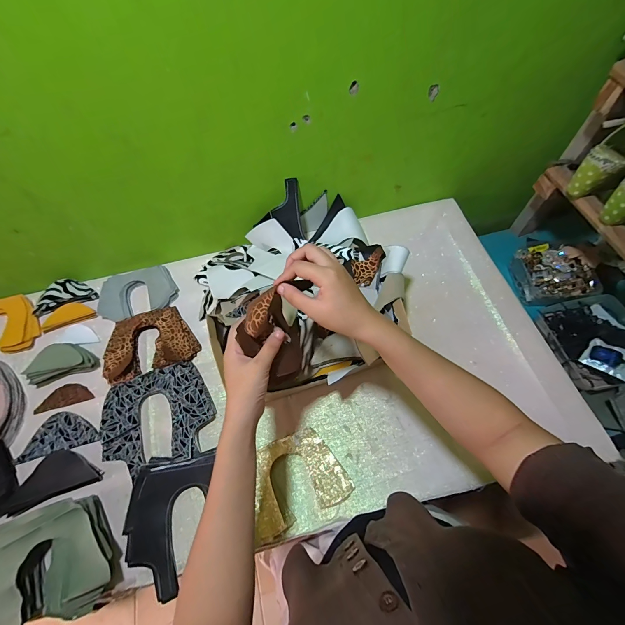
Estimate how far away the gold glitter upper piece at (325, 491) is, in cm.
53.1
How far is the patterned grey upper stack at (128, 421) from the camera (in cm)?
57.1
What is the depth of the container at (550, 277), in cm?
79.7
